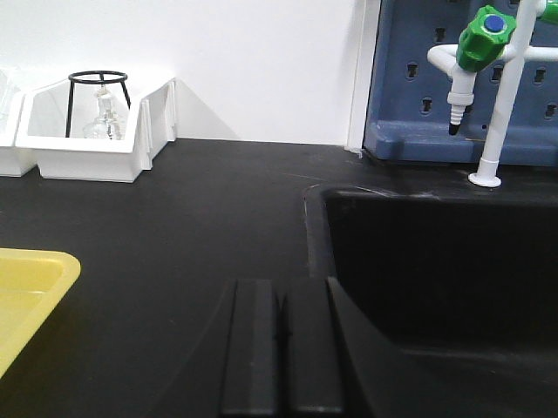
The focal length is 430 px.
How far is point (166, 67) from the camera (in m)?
0.748
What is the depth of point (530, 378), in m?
0.631
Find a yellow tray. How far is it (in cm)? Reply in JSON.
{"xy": [36, 278], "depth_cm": 38.0}
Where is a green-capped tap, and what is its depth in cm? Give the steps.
Location: (483, 41)
Edges: (466, 27), (501, 52)
Span in pixels = sqrt((501 - 466)**2 + (52 - 27)**2) = 43 px
Actual span ~ 3.9 cm
Depth = focal length * actual span / span in pixels = 430 * 3.9 / 43 = 39.0 cm
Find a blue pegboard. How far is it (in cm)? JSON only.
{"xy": [407, 117], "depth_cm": 73.6}
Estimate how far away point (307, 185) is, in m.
0.627
